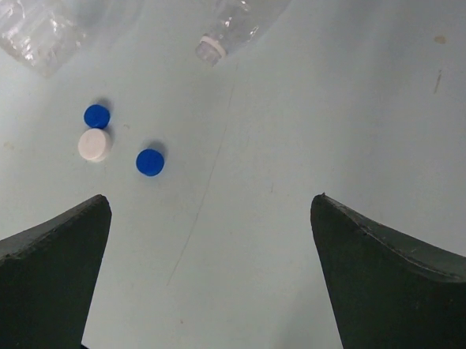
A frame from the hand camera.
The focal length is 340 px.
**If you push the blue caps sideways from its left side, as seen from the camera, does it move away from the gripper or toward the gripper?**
Toward the gripper.

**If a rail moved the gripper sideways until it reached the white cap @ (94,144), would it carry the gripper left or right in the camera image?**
Left.

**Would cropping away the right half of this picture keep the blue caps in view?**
Yes.

